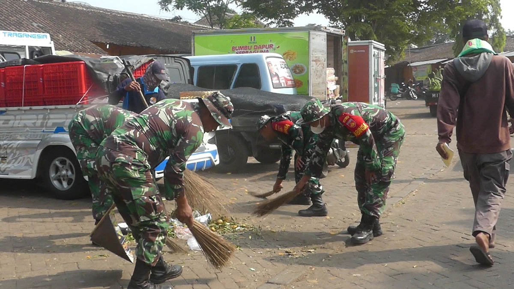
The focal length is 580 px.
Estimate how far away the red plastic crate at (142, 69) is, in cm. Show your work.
Edge pixels: (133, 76), (154, 60)
Real span ≈ 36.1 cm
Apparent span = √((154 − 133)² + (76 − 60)²) = 26 px
Depth = focal length × real span ÷ apparent span = 580 × 36.1 ÷ 26 = 805.3 cm
